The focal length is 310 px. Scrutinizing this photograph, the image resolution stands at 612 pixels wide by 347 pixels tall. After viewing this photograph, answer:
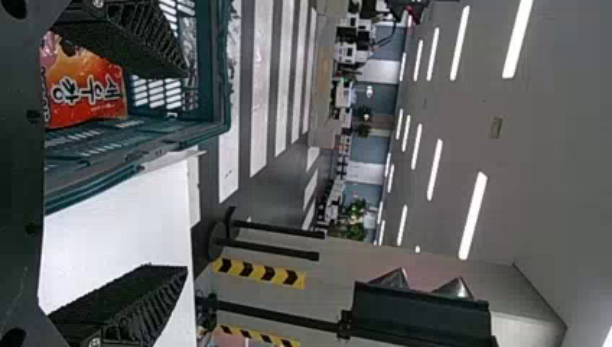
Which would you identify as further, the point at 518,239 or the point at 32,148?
the point at 518,239

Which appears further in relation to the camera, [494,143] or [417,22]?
[417,22]

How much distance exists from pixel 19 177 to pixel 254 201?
3551 millimetres

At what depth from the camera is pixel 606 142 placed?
206.9 cm

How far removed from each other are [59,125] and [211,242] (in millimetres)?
2336

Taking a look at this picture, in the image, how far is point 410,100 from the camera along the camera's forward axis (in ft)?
34.007

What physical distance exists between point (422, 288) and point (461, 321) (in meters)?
0.919

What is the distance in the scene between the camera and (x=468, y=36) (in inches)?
209.40

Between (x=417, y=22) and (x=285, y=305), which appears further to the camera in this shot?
(x=417, y=22)

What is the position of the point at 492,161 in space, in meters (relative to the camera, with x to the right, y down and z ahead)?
(2.251, -0.130, 3.751)

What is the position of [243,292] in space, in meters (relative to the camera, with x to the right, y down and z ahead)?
(-0.535, 1.028, 2.657)

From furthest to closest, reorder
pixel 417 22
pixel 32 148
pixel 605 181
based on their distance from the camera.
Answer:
pixel 417 22 > pixel 605 181 > pixel 32 148

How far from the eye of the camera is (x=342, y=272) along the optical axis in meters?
2.688

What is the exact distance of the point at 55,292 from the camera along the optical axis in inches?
15.29

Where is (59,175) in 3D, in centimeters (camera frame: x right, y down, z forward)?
(-18.0, 0.3, 22.7)

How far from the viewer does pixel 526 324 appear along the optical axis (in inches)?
88.49

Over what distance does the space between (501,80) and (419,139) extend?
14.508 feet

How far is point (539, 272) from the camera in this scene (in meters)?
2.577

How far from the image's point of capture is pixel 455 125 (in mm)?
5386

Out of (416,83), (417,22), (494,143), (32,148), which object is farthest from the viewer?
(416,83)

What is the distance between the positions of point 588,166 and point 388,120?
34.253ft

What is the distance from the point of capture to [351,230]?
35.359ft

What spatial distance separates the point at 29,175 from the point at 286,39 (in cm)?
426.7
